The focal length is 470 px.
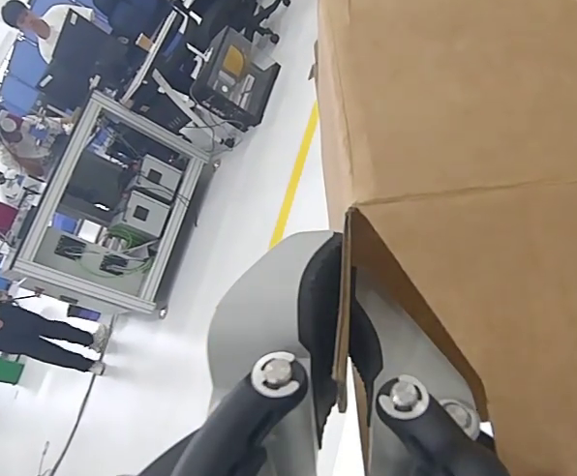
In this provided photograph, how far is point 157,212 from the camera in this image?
313.9 centimetres

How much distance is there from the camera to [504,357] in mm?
90

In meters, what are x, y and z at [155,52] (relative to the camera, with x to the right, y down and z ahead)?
(-0.791, -1.105, 2.928)

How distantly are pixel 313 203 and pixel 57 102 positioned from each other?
221.8 cm

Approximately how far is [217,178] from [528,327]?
3.31 metres

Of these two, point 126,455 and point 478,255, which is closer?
point 478,255

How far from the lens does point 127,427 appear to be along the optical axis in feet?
9.49

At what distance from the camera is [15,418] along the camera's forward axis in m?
5.87

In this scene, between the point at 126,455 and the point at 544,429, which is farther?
the point at 126,455

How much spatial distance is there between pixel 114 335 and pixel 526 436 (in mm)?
4101

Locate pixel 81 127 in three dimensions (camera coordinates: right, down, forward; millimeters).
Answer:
(-1248, -668, 2976)

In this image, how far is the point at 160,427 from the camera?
2.53 metres

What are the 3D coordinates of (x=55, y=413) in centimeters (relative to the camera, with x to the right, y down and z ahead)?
(-219.1, 164.9, 440.8)

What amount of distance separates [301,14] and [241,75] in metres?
0.65

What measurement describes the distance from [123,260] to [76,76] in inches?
47.51

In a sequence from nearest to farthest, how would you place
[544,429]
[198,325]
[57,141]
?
1. [544,429]
2. [198,325]
3. [57,141]

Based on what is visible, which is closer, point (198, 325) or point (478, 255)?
point (478, 255)

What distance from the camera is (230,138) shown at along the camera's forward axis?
3.34m

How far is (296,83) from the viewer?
2.87 m

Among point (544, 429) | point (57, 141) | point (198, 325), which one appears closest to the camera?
point (544, 429)

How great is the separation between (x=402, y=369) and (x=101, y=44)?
3.30m

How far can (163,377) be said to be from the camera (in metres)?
2.74

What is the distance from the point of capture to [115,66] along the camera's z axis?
3.05 meters
